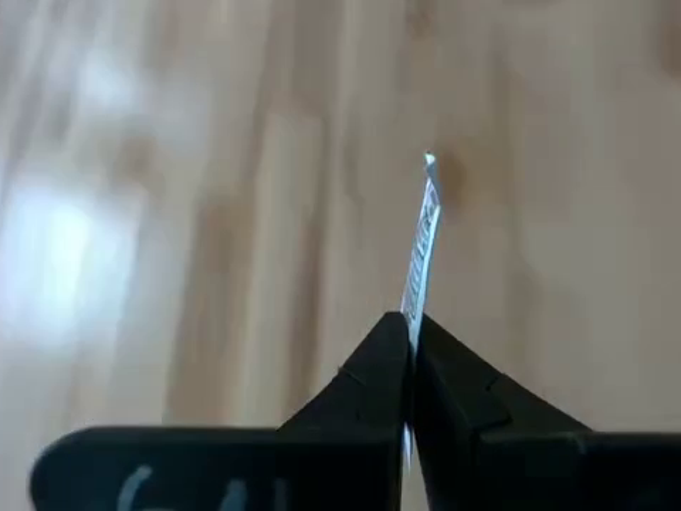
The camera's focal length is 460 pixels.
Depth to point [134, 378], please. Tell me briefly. Roughly 10.3 inches.
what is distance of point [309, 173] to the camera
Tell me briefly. Maybe 10.2 inches.
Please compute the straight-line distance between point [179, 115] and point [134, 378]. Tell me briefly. Looks like 6.8 inches.
